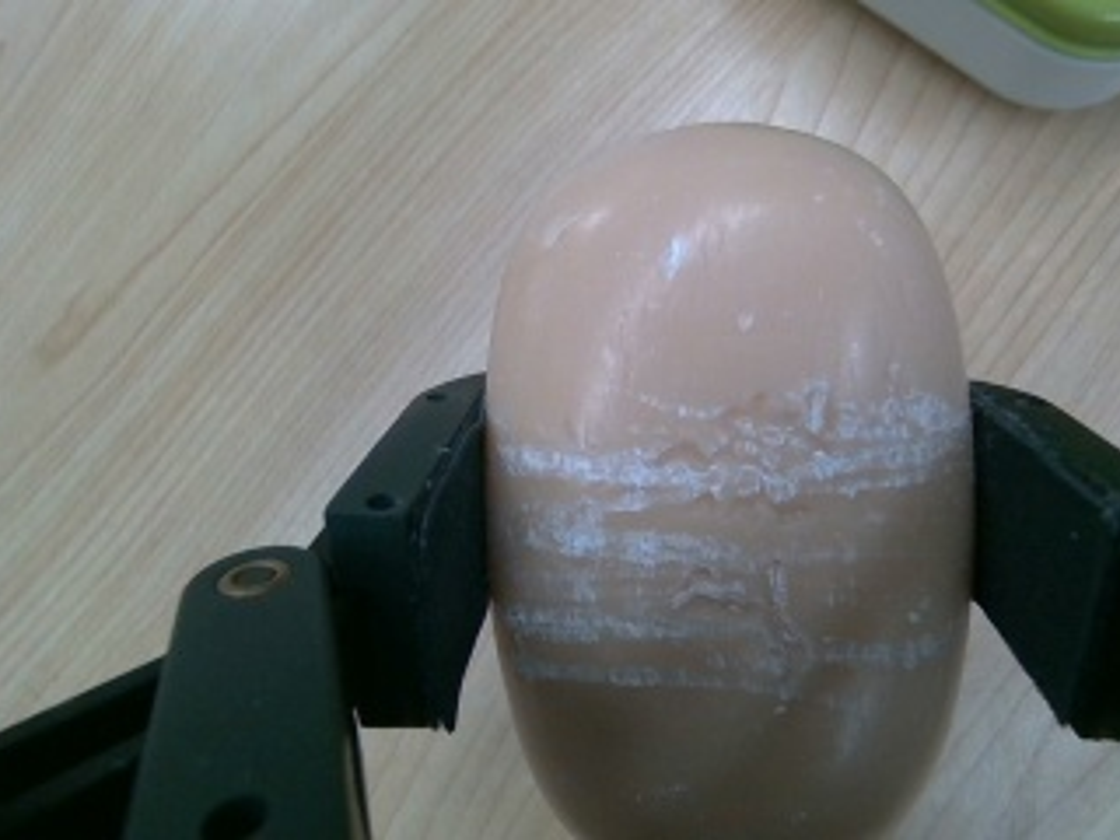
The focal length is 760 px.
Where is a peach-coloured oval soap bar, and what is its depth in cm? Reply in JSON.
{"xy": [733, 432], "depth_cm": 7.1}
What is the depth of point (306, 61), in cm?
17.2
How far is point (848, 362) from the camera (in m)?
0.072
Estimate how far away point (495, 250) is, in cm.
16.7
